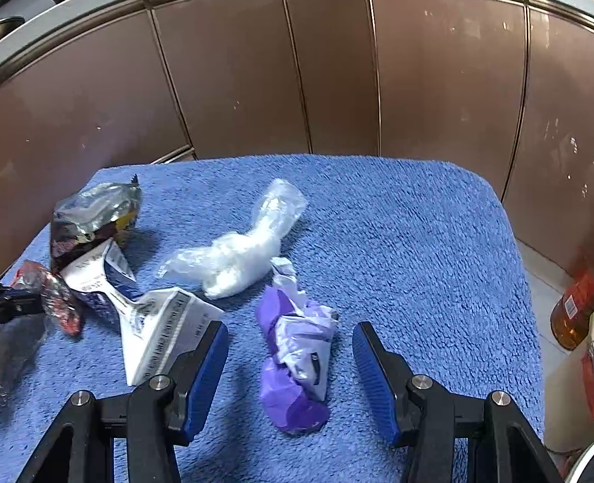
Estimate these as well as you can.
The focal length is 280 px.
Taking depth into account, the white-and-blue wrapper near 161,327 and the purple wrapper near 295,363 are 6.2 cm apart.
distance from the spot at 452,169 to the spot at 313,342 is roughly 22.4 cm
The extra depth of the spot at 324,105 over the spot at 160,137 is 21.4 cm.
